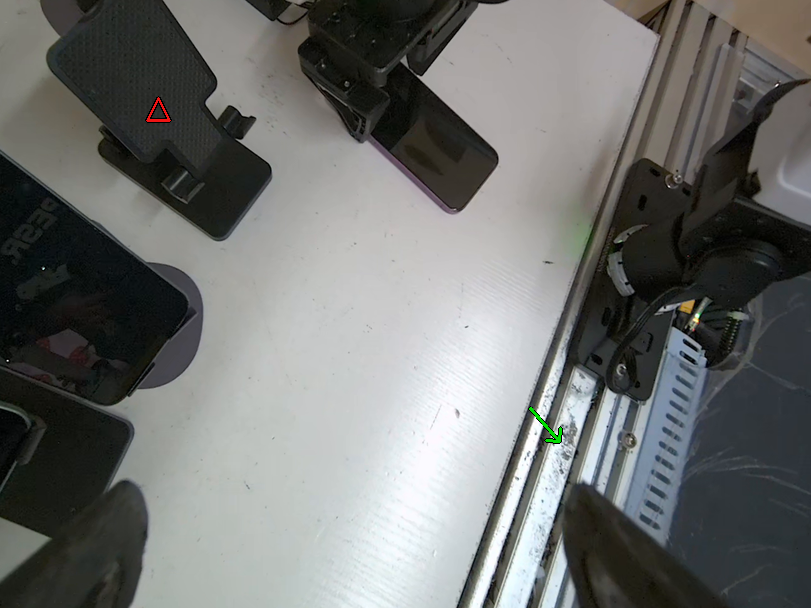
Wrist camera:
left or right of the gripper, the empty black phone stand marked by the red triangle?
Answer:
left
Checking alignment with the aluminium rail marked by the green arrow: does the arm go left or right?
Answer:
right
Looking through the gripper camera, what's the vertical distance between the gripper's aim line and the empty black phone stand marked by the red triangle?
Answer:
5.6 cm up
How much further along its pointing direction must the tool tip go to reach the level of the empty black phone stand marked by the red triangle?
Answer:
19.6 cm
